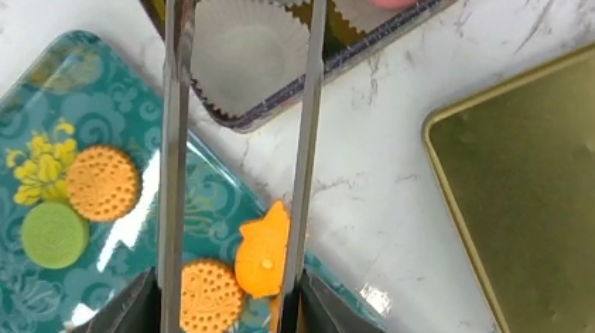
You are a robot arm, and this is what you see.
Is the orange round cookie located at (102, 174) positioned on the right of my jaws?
No
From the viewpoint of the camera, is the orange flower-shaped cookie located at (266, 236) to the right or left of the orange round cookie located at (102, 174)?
Right
